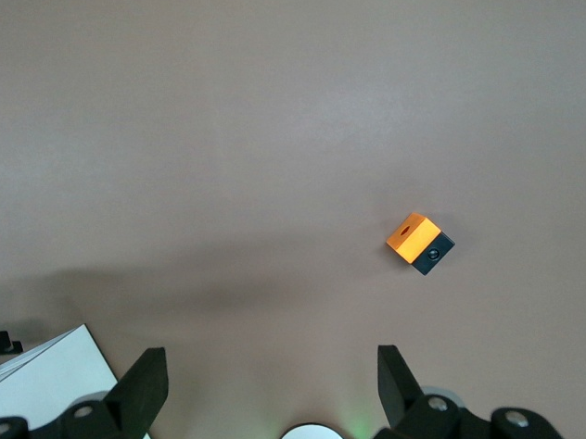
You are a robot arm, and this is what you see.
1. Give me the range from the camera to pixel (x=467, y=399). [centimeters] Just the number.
68.0
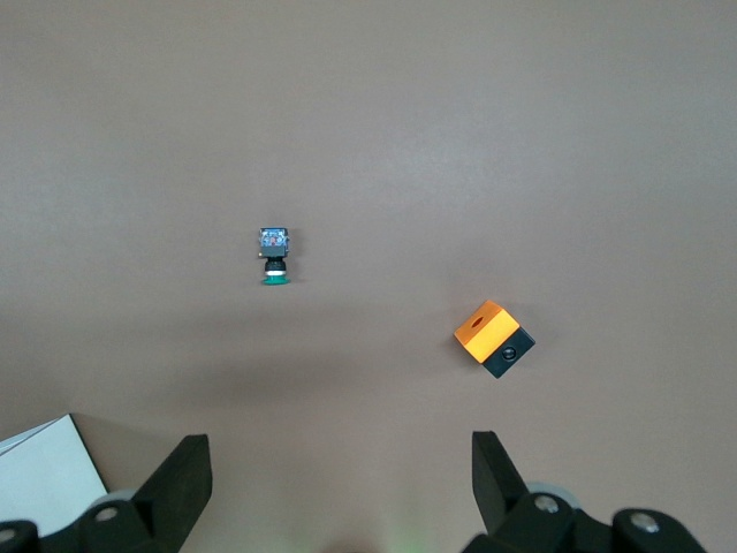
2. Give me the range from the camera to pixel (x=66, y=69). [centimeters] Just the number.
60.7
